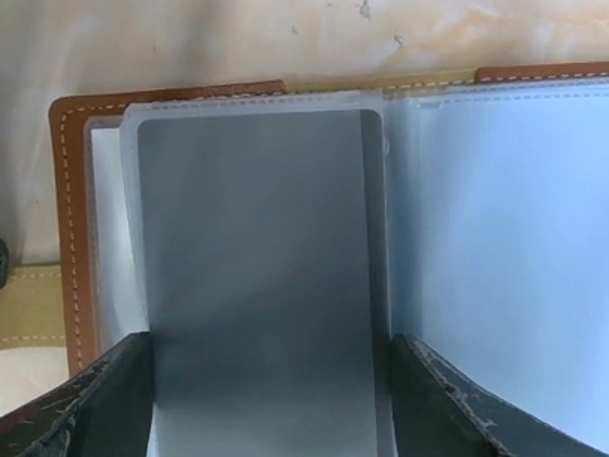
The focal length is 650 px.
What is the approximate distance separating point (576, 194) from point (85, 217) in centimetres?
12.2

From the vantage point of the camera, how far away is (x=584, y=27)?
0.161 meters

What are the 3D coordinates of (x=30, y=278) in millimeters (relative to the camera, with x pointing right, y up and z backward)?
(-72, -13, -168)

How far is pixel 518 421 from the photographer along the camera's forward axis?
94 millimetres

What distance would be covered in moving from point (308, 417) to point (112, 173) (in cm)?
7.7

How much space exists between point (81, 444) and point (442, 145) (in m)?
0.105

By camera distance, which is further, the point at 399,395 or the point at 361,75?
the point at 361,75

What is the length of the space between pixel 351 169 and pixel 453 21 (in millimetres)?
47

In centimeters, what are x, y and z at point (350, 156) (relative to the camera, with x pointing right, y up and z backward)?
(1.0, 1.6, -14.9)

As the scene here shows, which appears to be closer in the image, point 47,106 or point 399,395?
point 399,395

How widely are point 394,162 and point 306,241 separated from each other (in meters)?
0.028

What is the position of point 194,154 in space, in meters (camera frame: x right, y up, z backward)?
(-0.025, 0.017, -0.149)

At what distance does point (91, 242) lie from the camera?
0.165m

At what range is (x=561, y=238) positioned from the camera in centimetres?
15.7

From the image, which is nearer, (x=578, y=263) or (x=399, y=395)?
(x=399, y=395)

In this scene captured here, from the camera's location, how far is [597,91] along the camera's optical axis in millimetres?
156

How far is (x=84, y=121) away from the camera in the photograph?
16.4 cm

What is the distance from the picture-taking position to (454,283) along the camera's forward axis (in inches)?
6.20

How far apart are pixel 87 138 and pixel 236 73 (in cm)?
4.1

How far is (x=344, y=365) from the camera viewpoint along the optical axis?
0.153 meters

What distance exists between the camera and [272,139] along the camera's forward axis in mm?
149
